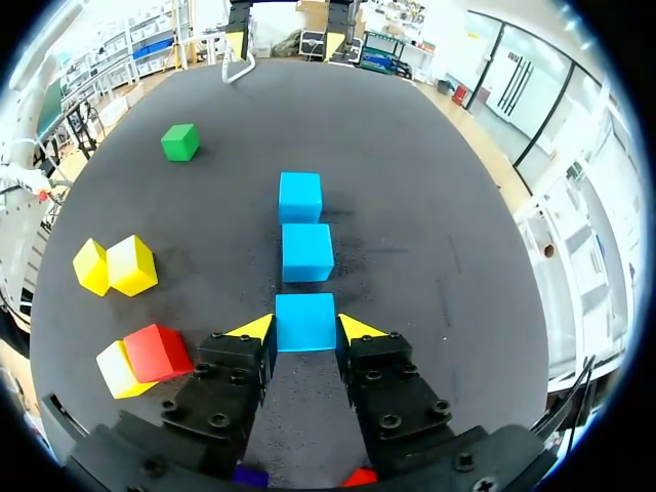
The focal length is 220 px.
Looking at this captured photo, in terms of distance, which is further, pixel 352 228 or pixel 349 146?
pixel 349 146

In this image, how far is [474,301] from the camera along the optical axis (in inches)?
5.70

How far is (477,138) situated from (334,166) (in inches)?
124.87

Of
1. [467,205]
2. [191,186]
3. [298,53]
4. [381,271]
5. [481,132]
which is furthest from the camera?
[298,53]

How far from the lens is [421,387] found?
0.058 m

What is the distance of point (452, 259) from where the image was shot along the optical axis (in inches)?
6.44

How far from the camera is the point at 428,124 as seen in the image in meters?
0.299

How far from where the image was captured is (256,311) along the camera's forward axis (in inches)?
5.10

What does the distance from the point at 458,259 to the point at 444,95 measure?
4.421 meters

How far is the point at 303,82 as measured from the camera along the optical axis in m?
0.330

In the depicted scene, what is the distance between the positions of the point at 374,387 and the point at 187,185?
0.210 m

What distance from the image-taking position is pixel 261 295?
0.443 ft

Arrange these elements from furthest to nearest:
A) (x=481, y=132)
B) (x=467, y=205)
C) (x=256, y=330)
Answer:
(x=481, y=132), (x=467, y=205), (x=256, y=330)

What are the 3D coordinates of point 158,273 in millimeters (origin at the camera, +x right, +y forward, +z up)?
(-118, 131, -26)

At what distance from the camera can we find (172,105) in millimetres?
265

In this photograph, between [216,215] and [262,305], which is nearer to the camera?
[262,305]

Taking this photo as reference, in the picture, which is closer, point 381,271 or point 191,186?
point 381,271

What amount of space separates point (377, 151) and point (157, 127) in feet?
1.028

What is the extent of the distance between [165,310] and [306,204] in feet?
0.412

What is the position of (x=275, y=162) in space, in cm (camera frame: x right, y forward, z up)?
(-3.8, 19.8, 7.4)

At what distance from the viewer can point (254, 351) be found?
7.5 cm

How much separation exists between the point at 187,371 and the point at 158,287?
0.066 m

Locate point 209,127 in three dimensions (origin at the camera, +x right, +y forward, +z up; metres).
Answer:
(-0.134, 0.226, 0.142)
